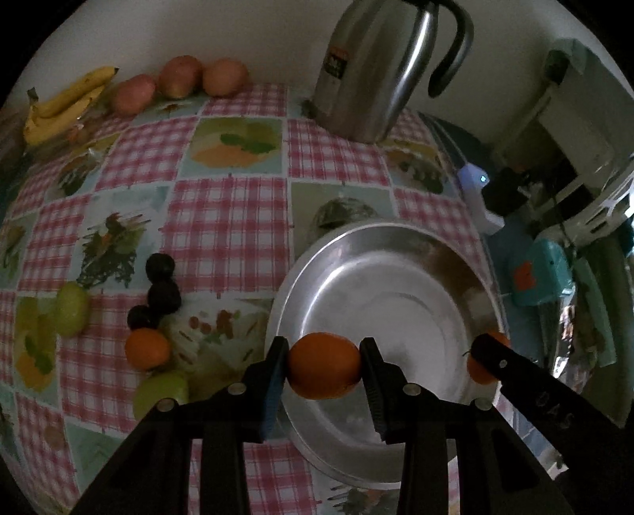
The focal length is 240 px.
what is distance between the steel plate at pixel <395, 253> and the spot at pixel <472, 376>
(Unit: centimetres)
13.5 cm
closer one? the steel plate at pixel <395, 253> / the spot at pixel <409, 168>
The steel plate at pixel <395, 253>
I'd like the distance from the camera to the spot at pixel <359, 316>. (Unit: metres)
0.208 m
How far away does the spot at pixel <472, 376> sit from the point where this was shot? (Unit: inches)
5.4 in
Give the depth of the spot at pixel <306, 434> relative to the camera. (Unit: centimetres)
14.2 cm
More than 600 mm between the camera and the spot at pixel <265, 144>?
No
